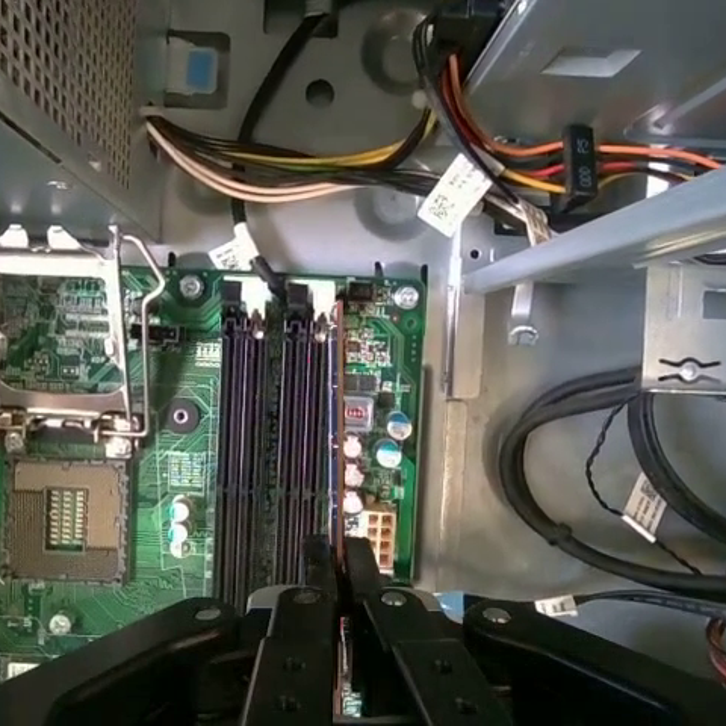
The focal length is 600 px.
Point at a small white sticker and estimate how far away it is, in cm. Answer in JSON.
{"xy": [462, 188], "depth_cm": 17.3}
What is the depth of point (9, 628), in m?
0.20
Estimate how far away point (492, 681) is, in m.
0.10
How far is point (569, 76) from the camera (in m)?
0.15
